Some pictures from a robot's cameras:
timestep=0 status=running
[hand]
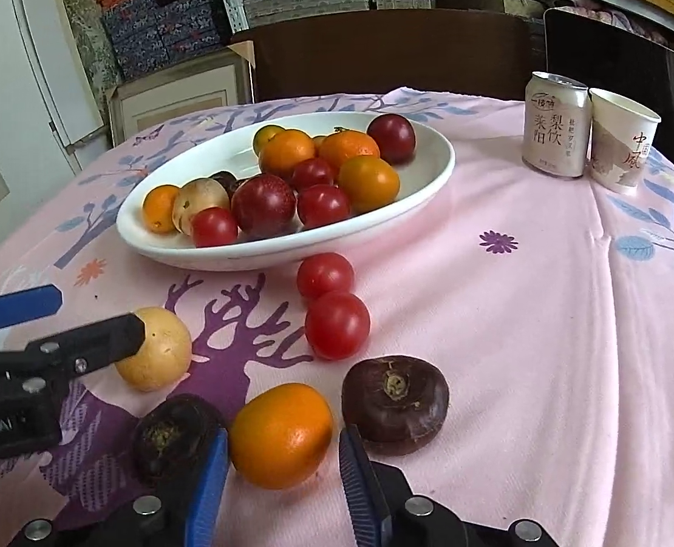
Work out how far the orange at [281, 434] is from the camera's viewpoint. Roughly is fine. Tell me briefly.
It's about 4 inches away.
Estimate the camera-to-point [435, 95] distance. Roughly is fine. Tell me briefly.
19 inches, roughly.
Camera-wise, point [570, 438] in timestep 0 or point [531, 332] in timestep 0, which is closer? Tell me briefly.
Point [570, 438] in timestep 0, by the look of it.
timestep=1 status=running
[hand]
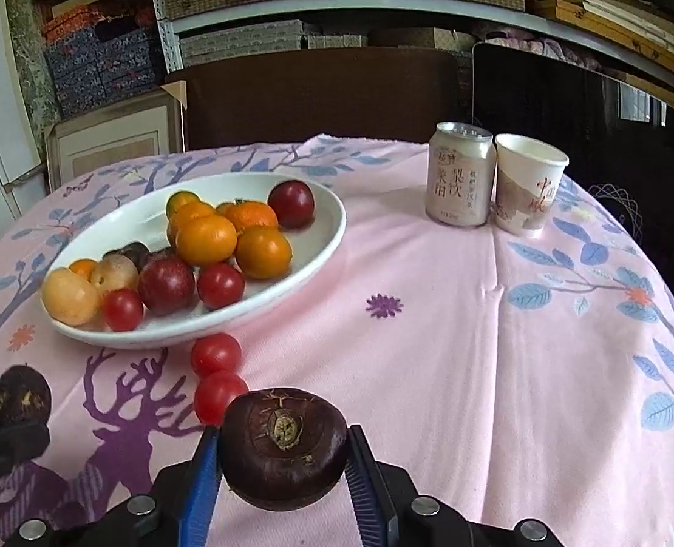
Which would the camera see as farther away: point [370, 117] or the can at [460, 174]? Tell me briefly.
Point [370, 117] is further away.
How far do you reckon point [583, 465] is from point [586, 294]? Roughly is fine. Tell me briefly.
~6 inches
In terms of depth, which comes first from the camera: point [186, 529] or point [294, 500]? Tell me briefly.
That's point [186, 529].
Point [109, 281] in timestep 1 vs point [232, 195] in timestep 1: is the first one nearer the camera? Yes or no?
yes
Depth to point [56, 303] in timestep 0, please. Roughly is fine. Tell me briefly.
7 inches from the camera.
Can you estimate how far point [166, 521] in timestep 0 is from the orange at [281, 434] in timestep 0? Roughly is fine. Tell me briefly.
Somewhere around 2 inches.
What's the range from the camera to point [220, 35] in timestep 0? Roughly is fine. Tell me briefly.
43 inches or so.
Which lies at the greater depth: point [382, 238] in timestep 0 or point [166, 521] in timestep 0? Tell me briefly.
Farther: point [382, 238] in timestep 0
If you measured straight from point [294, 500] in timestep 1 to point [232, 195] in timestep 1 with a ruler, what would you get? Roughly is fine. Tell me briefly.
I get 13 inches.
